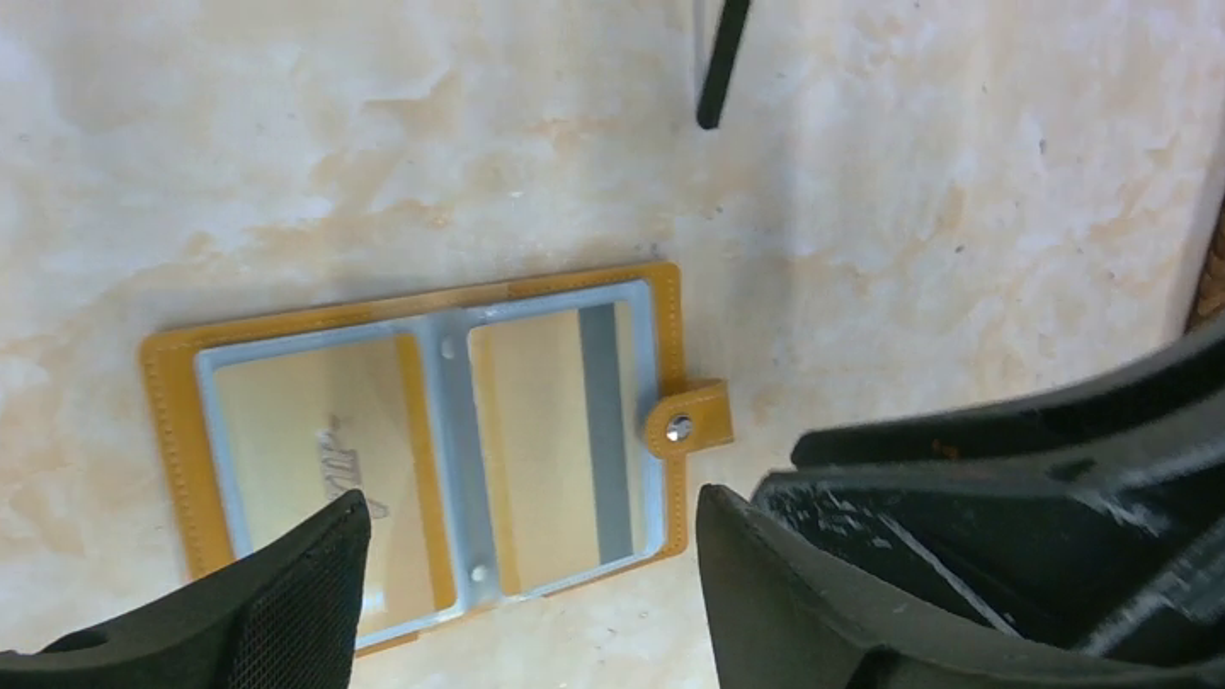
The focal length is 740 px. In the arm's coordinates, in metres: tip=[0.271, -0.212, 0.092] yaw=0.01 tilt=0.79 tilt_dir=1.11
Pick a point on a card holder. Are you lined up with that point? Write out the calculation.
Card holder: pixel (438, 448)
Going straight down, the gripper lands at: (437, 435)
Gap right in the picture ≈ 0.000 m
Gap up in the picture ≈ -0.004 m
Picture right, in the arm's axes = (cos(yaw), sin(yaw)) = (cos(0.01), sin(0.01)) = (1.000, 0.010)
Picture up, in the arm's axes = (-sin(yaw), cos(yaw)) = (-0.010, 1.000)
Move = gap right · picture right + gap up · picture up = 0.000 · (1.000, 0.010) + (-0.004) · (-0.010, 1.000) = (0.000, -0.004) m
Target = tip + move = (0.271, -0.212) + (0.000, -0.004) = (0.271, -0.216) m
Distance to move = √(0.000² + (-0.004)²) = 0.004 m
Lined up (within 0.02 m)? 0.004 < 0.02, so yes
